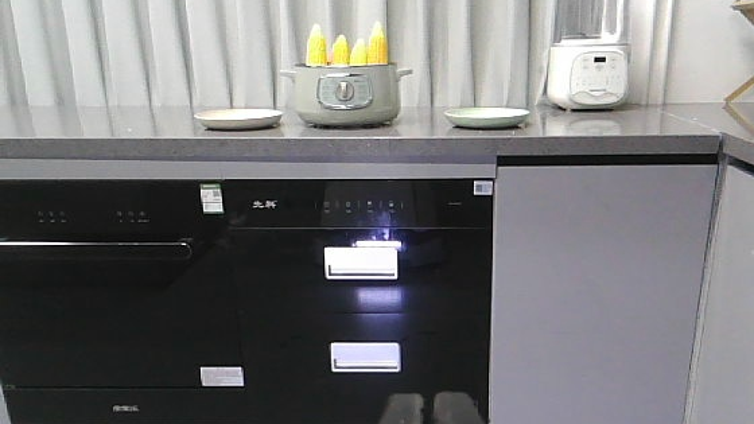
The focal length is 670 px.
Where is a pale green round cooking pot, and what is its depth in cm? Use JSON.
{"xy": [346, 98], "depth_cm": 145.4}
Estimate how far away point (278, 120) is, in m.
1.66
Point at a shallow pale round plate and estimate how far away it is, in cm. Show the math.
Pixel: (238, 117)
Edges: (200, 121), (280, 117)
Size in the image = √((280 − 200)² + (121 − 117)²) = 80 px
True size ≈ 17.4 cm
Distance = focal length × true size ÷ size in the image = 670 × 17.4 ÷ 80 = 145.7 cm
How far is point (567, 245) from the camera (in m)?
1.46
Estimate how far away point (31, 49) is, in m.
1.96
